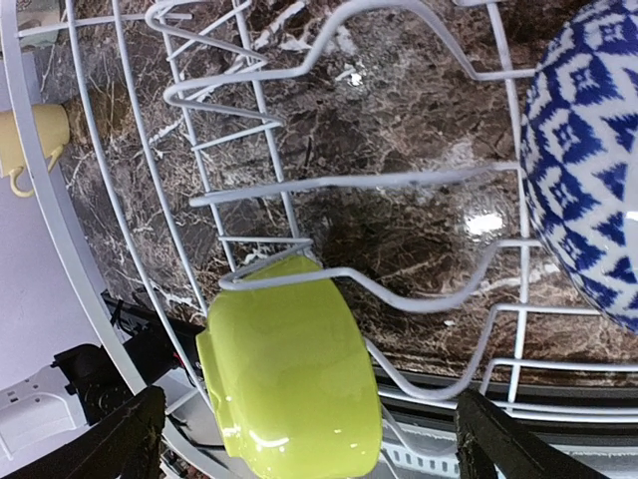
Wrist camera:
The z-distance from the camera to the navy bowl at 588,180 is 6.0 cm.
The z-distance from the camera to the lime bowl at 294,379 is 10.3 cm.
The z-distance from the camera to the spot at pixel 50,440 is 39.7 cm.
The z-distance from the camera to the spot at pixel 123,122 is 26.7 cm.
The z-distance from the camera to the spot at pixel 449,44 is 11.7 cm.
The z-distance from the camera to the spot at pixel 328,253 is 20.0 cm.
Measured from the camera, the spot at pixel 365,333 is 21.0 cm away.
